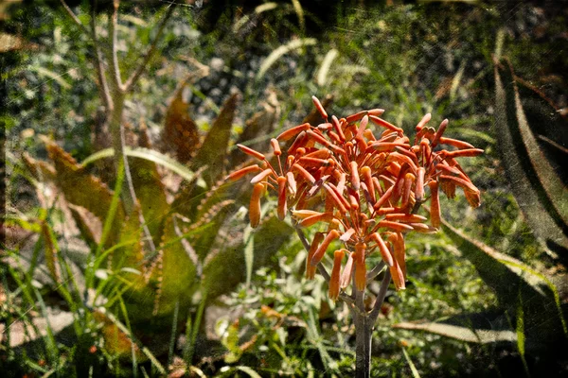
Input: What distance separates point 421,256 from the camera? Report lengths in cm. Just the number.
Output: 86.0
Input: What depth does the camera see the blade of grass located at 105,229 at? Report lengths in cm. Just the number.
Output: 74.0
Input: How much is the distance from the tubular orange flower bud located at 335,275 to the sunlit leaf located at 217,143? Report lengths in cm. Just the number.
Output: 34.2
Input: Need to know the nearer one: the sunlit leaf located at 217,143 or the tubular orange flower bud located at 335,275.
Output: tubular orange flower bud
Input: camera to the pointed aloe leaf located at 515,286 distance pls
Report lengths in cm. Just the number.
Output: 64.8
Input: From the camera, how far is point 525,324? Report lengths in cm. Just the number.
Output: 63.4
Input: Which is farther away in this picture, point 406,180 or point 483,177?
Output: point 483,177
